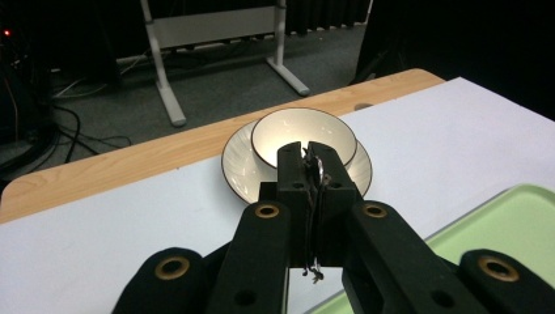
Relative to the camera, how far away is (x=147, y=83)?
170.8 centimetres

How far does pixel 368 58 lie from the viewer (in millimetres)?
1556

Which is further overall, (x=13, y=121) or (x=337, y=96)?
(x=13, y=121)

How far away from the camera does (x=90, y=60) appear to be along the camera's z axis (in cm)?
152.6

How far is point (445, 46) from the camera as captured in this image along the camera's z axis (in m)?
1.19

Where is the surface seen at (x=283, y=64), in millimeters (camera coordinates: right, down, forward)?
(40, -643, 1972)

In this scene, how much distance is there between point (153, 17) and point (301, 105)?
4.695 feet

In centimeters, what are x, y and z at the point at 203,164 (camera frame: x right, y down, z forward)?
(-9.7, 0.9, 37.4)

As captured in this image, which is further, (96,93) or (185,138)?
(96,93)

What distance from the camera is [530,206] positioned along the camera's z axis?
34.7 cm

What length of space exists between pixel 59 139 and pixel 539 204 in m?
1.67

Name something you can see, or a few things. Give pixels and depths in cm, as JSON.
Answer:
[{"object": "bowl", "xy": [288, 134], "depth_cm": 35.0}, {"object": "spoon", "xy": [318, 172], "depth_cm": 9.1}]

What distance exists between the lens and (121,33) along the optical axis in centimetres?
171.5

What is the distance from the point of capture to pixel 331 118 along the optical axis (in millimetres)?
338

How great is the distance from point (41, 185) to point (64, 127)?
1279mm

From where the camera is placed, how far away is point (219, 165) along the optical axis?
373 millimetres

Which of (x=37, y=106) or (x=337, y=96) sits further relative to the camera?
(x=37, y=106)

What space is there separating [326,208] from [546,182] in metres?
0.46
